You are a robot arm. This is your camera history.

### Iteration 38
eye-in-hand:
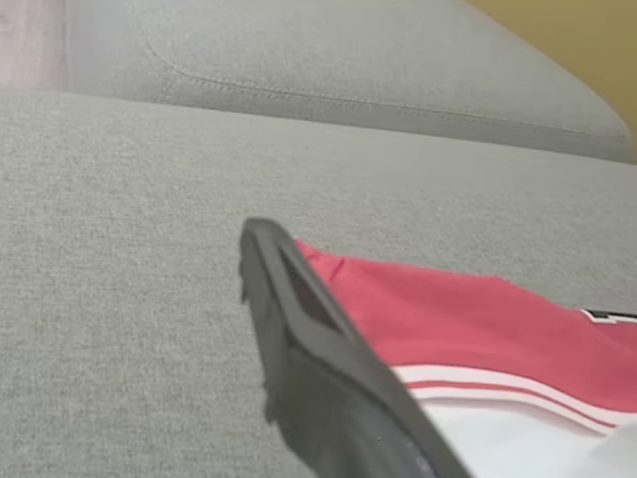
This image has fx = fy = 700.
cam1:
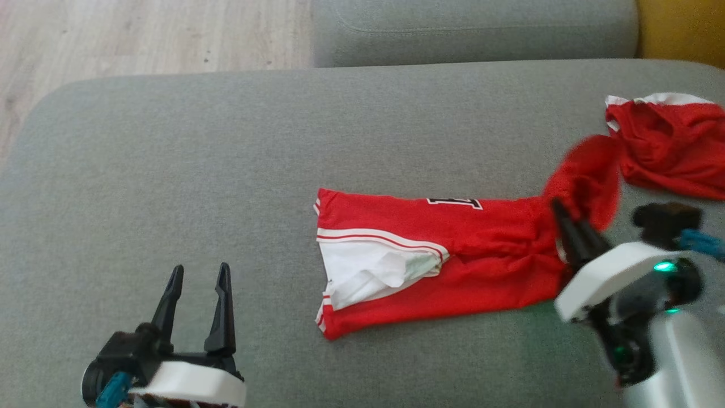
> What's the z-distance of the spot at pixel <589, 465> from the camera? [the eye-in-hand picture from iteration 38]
24.8 centimetres
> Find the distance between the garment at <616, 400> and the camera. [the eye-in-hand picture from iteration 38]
30.3 centimetres

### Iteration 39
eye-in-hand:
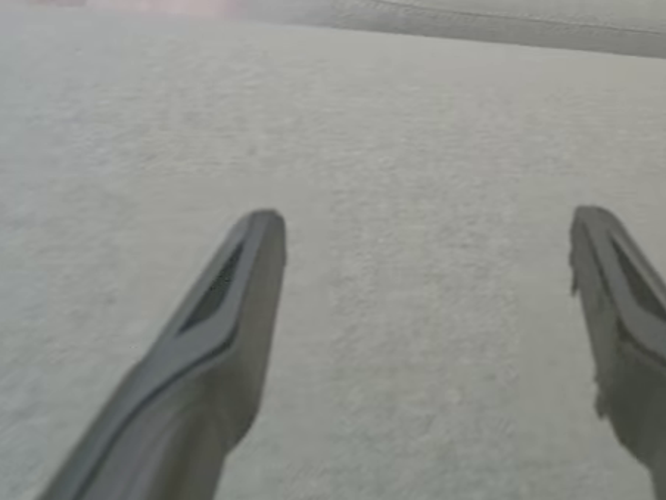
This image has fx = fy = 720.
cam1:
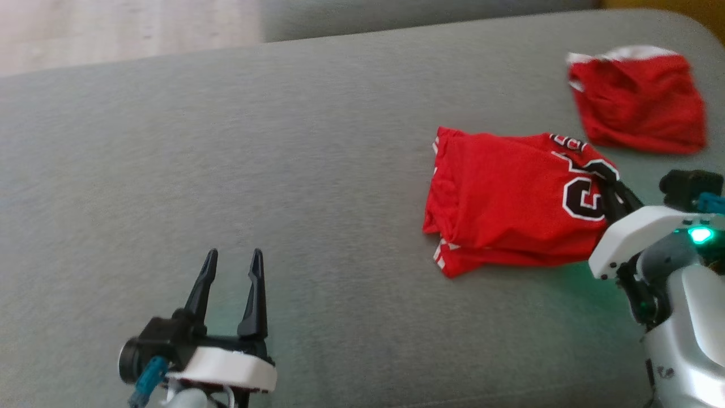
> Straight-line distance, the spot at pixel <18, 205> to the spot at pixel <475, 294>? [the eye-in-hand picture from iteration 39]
14.8 centimetres
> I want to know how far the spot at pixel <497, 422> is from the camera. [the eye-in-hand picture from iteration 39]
19.6 centimetres
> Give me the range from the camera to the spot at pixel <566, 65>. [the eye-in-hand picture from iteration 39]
39.5 centimetres
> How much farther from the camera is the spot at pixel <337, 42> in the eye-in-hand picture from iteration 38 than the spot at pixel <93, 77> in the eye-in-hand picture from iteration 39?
41.8 centimetres
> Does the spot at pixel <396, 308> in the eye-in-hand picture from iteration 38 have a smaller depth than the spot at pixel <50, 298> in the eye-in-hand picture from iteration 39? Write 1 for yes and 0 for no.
0
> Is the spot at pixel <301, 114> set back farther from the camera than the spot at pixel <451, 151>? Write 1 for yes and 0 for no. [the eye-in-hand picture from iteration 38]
1
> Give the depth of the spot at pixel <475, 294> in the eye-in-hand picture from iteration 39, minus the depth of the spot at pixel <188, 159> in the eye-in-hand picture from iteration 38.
-15.8 centimetres
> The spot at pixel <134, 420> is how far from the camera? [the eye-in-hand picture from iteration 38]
22.9 centimetres
